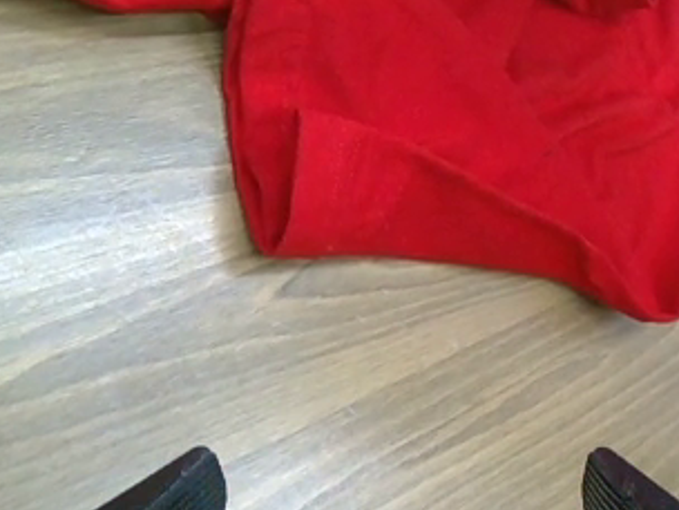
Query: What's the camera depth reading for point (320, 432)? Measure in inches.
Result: 11.7
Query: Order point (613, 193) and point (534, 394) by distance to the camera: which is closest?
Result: point (534, 394)
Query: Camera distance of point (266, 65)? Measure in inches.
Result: 11.9
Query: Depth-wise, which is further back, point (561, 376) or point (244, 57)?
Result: point (561, 376)
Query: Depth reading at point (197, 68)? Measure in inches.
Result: 11.8
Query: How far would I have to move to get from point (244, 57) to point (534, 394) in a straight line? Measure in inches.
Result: 7.1
